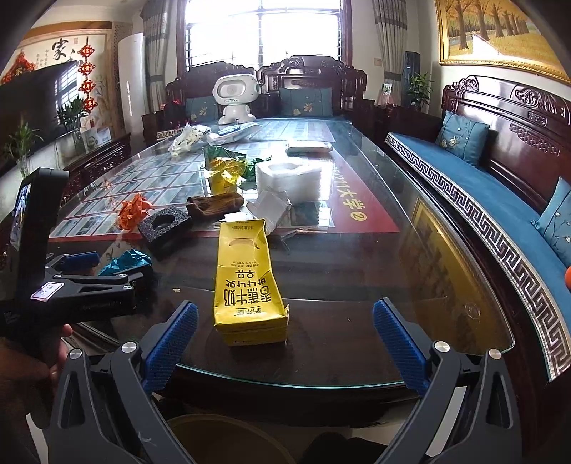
<question>Depth estimate for the white bag seen at x=187, y=137, please. Answer in a sentence.</question>
<answer>The depth of the white bag seen at x=187, y=137 is 60.4 centimetres.</answer>
<question>Tell me the distance between the camera and the point at x=331, y=180. Answer in a sentence.</question>
<answer>The z-distance from the camera to the point at x=331, y=180 is 40.4 centimetres.</answer>
<question>How far back from the lens is the point at x=409, y=179? Answer in a sentence.</question>
<answer>The point at x=409, y=179 lies at roughly 43.0 centimetres from the camera.</answer>
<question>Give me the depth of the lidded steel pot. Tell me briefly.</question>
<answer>I don't see a lidded steel pot.</answer>
<question>the depth at the yellow milk carton? Answer in a sentence.</question>
<answer>Looking through the camera, the yellow milk carton is about 16.5 centimetres away.</answer>
